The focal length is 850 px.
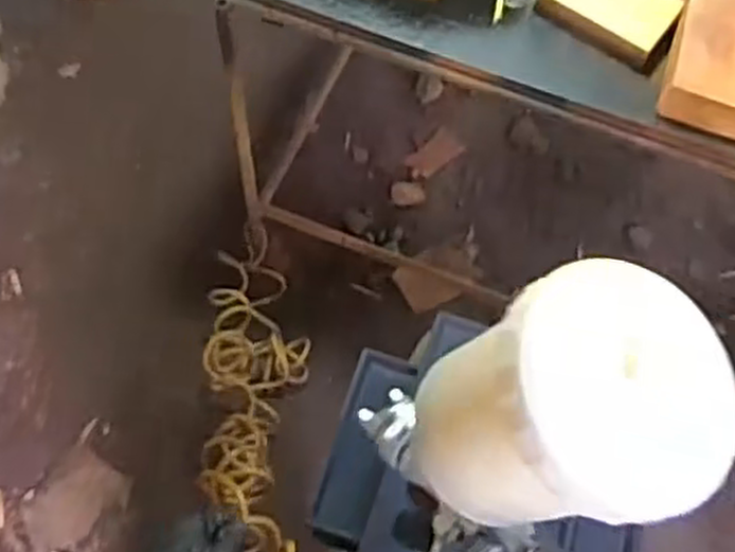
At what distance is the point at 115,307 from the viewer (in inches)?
69.16

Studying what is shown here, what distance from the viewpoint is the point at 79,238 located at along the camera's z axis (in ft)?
5.914

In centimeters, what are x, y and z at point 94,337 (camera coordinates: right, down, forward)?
(-54.0, 11.6, 171.8)

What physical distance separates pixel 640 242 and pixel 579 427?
170.0 centimetres

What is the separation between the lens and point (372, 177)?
1918 millimetres

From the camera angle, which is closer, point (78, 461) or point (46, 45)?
point (78, 461)

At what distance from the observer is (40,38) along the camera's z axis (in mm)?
2034

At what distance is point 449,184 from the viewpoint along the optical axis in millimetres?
1953

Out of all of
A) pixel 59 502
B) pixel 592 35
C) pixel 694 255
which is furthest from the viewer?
pixel 694 255

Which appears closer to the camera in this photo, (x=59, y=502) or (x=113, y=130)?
(x=59, y=502)

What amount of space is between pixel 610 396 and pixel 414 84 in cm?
172.4

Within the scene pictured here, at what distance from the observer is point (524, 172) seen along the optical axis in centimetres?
198.4

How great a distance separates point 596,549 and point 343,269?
0.863m

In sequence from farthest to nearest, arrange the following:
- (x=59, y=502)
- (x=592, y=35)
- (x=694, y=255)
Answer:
(x=694, y=255)
(x=59, y=502)
(x=592, y=35)

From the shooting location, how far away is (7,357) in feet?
5.688

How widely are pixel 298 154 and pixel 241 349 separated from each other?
0.461 metres

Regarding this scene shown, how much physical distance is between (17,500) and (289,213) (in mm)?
732

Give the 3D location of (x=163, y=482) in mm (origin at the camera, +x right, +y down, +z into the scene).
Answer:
(-406, 404, 1758)

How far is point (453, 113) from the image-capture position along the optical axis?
199.0 cm

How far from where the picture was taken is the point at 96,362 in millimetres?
1710

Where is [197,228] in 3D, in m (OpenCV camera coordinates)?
(-0.403, -0.118, 2.018)

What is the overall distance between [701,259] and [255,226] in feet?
3.249
